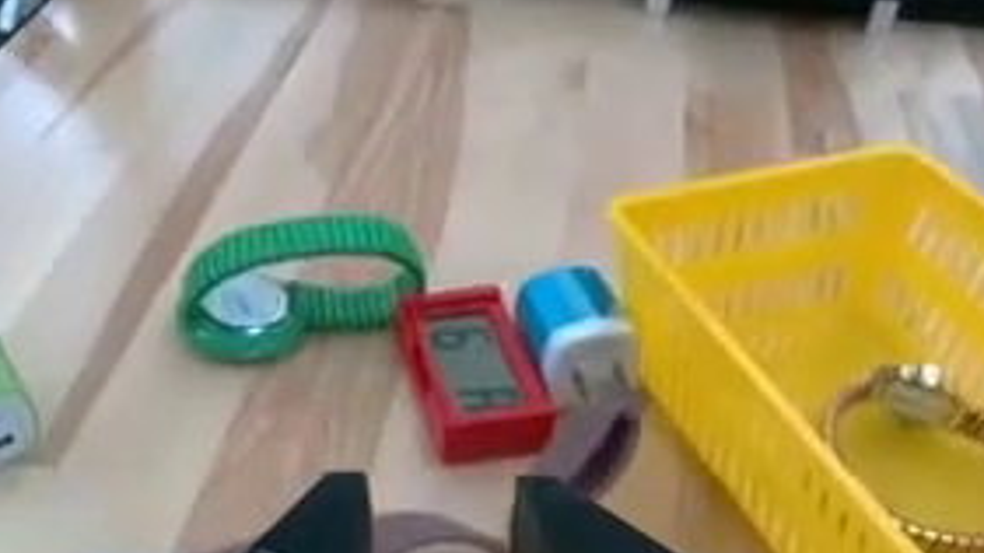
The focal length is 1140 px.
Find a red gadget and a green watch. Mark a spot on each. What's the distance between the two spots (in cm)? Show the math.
Red gadget: pixel (484, 397), depth ≈ 34.1 cm
Green watch: pixel (250, 316), depth ≈ 37.2 cm
Offset across the image ≈ 7.6 cm
Depth offset = 37.2 − 34.1 = 3.1 cm
Straight-line distance = √(offset across the image² + depth offset²) = √(7.6² + 3.1²) = 8.2 cm
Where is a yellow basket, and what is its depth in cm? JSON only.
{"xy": [828, 267], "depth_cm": 37.1}
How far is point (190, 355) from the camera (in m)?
0.372
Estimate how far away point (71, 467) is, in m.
0.335
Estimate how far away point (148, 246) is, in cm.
41.9
